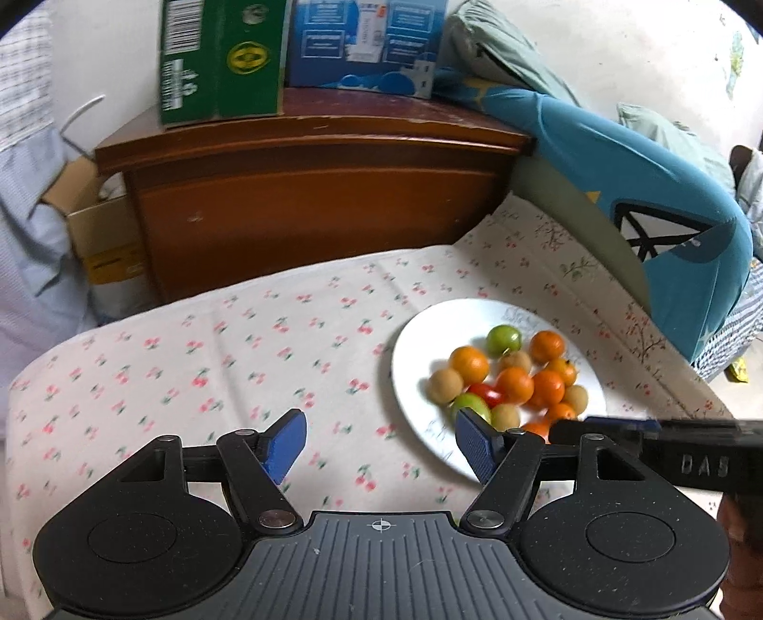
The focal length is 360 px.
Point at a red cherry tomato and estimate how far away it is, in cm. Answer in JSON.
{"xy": [491, 397], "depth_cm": 26.5}
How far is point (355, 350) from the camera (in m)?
0.307
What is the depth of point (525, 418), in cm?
27.4
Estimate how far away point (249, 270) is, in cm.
38.6
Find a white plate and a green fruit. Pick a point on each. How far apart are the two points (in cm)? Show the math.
White plate: pixel (425, 345), depth ≈ 31.1 cm
Green fruit: pixel (501, 338), depth ≈ 30.8 cm
Difference across the image ≈ 7.0 cm
Depth difference = 31.1 - 30.8 = 0.3 cm
Total distance = √(difference across the image² + depth difference²) = √(7.0² + 0.3²) = 7.0 cm
